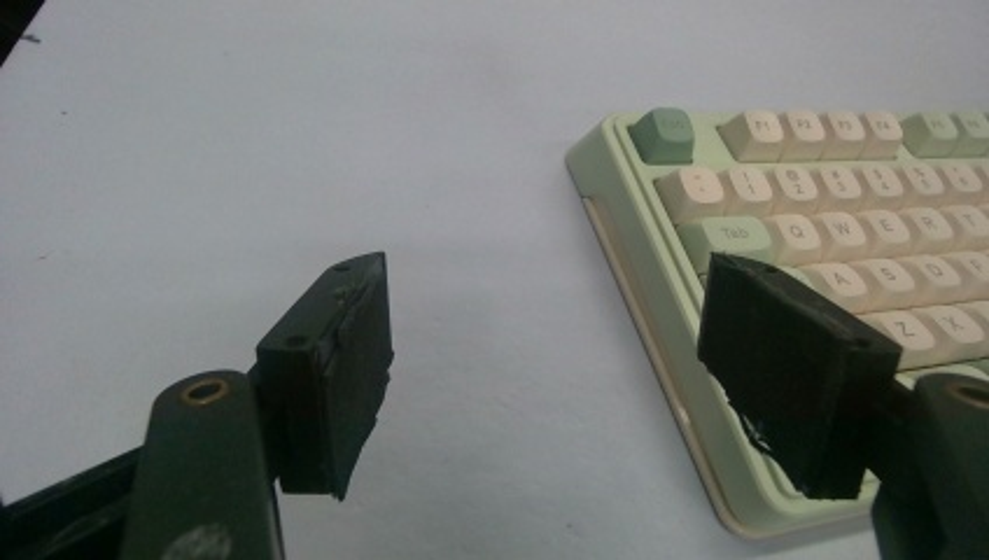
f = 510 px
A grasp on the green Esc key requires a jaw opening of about 2.0 centimeters.
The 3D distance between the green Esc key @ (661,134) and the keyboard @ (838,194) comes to 6.5 centimeters.
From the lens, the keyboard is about 17.2 centimeters away.
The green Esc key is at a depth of 17.1 centimeters.
